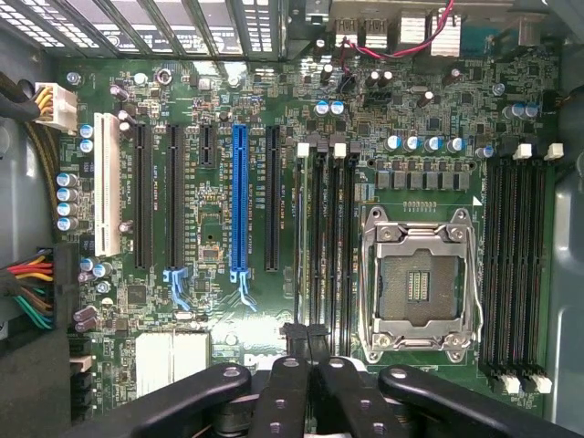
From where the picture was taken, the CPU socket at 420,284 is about 0.23 m away.
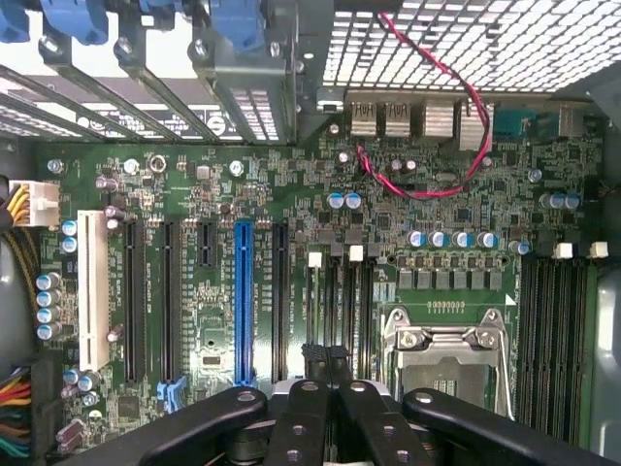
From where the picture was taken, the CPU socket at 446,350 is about 0.22 m away.
